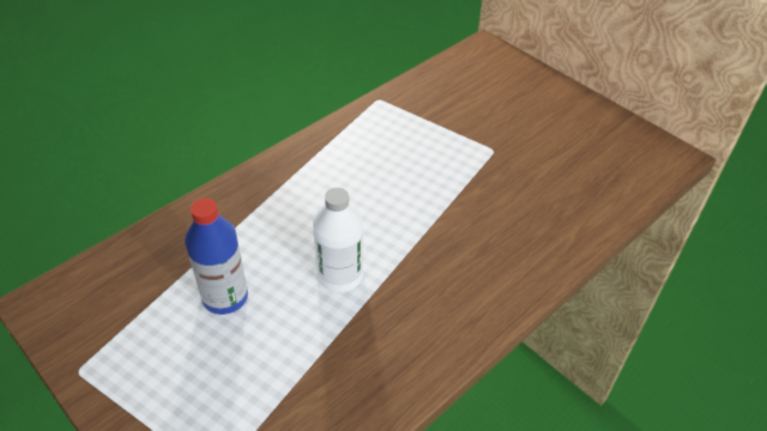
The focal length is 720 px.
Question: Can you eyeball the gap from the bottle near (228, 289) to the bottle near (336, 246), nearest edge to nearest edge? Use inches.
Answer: around 3.7in

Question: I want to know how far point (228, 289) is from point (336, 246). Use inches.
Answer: around 5.8in

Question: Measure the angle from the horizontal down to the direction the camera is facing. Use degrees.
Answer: around 47 deg

